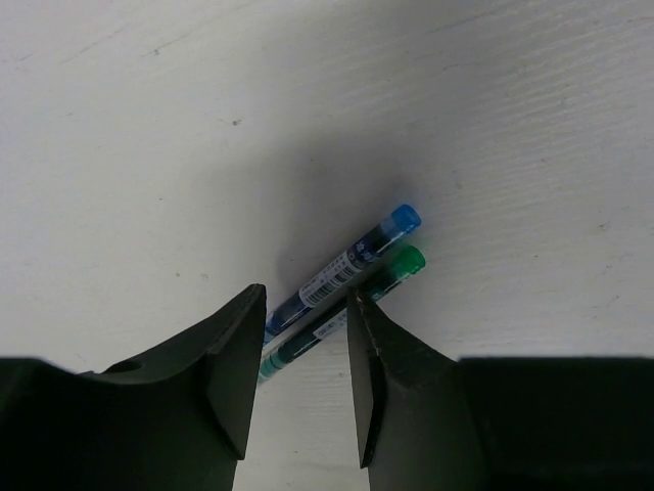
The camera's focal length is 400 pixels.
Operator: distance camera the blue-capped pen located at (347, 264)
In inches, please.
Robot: 6 inches
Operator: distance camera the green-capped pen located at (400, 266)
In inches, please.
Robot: 6 inches
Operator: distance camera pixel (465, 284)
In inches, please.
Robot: 6 inches
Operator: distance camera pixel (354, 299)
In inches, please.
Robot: 5 inches
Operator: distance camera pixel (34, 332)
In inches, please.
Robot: 9 inches
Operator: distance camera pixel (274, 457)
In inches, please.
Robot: 11 inches
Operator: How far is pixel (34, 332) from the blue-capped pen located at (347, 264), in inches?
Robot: 8 inches
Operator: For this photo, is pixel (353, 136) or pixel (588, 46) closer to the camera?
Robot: pixel (588, 46)
